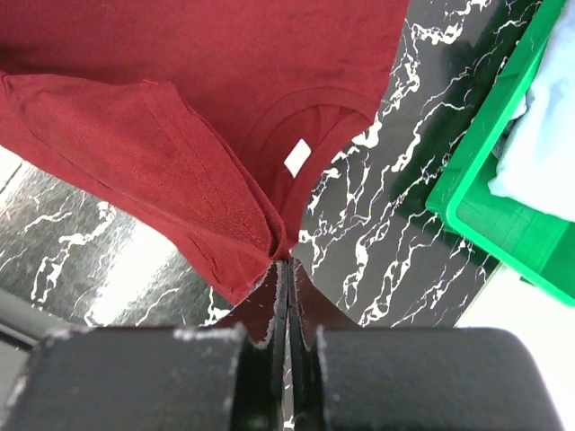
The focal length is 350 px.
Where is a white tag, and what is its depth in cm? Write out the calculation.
Location: (300, 153)
Endpoints: (289, 169), (306, 144)
Apparent span = √((306 − 289)² + (169 − 144)²) = 30 px
Physical span ≈ 3.2 cm
Depth = focal length × physical span / apparent span = 350 × 3.2 / 30 = 37.3 cm
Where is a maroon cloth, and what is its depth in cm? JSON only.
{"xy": [132, 69], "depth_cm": 32.4}
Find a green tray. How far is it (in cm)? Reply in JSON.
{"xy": [532, 241], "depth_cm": 47.9}
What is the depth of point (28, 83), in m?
0.275
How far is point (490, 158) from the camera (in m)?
0.436
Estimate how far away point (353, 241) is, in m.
0.414
